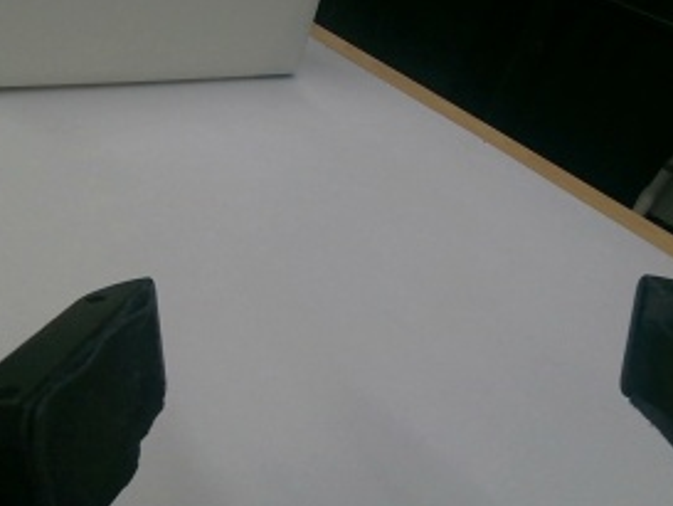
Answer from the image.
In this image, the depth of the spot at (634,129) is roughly 60.6 inches.
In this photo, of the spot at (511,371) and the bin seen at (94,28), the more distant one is the bin seen at (94,28).
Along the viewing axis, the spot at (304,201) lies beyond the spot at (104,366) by 9.3 inches.
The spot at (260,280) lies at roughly 9.8 inches from the camera.
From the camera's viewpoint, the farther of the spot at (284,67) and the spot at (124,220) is the spot at (284,67).
